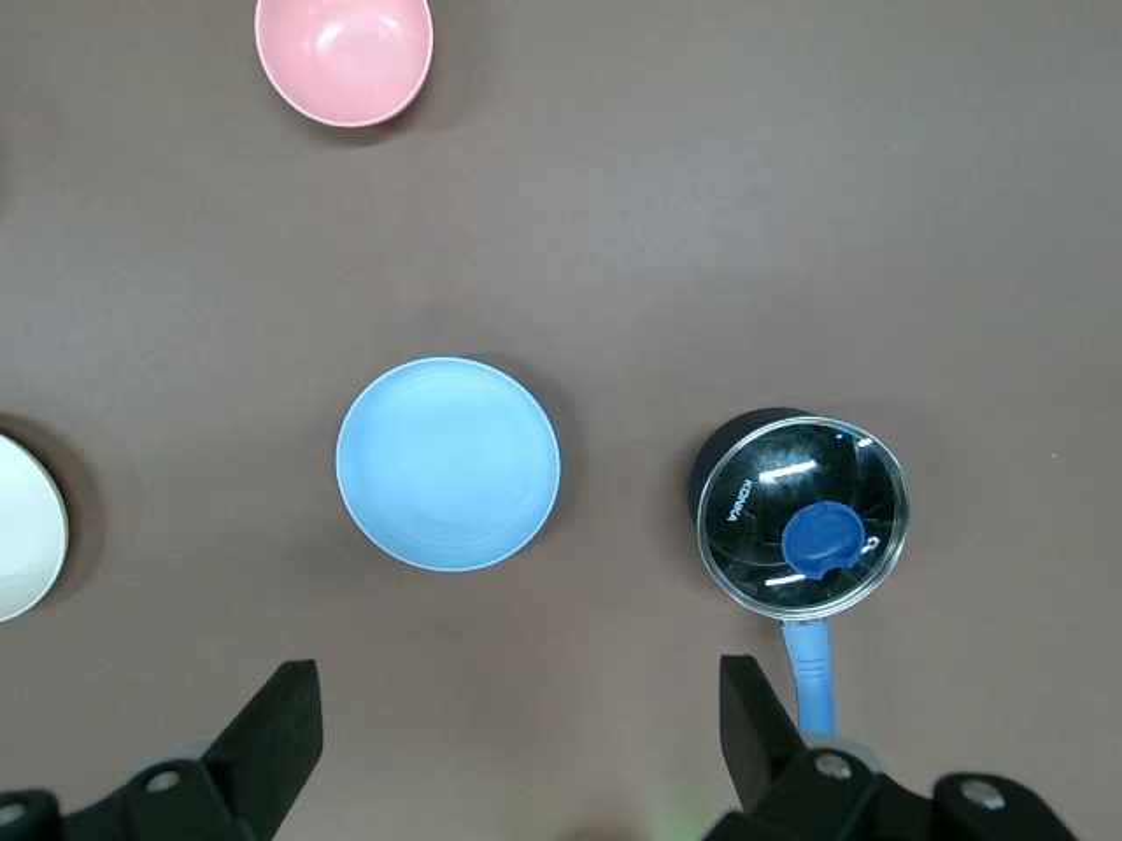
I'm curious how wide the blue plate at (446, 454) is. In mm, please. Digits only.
196

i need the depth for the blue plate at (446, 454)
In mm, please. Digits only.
621

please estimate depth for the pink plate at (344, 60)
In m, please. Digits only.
0.542

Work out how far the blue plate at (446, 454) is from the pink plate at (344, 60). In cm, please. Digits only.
33.8

